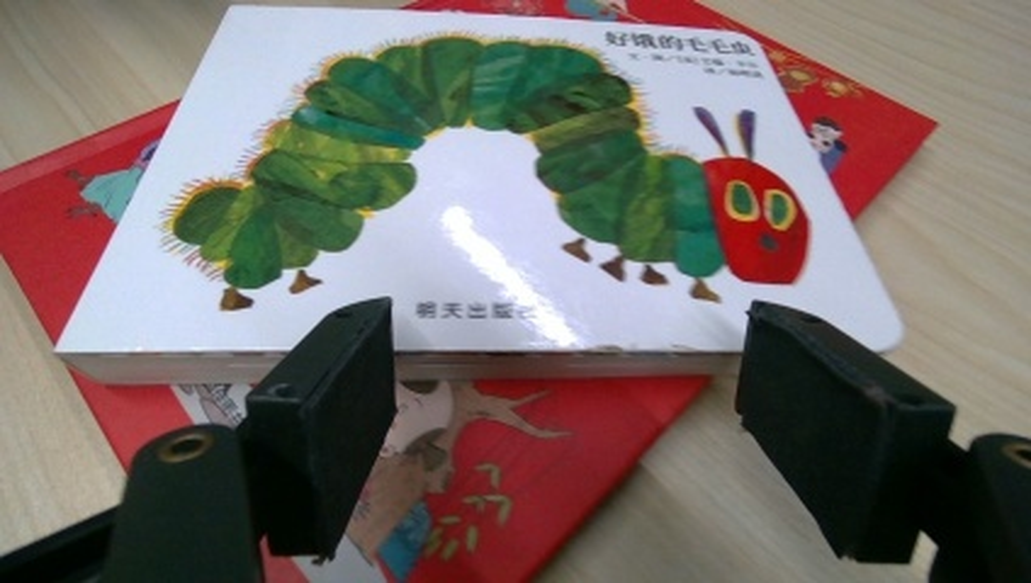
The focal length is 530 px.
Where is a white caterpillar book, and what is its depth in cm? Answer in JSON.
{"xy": [545, 176], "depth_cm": 13.8}
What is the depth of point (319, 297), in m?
0.112
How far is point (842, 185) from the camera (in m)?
0.161
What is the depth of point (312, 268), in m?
0.116
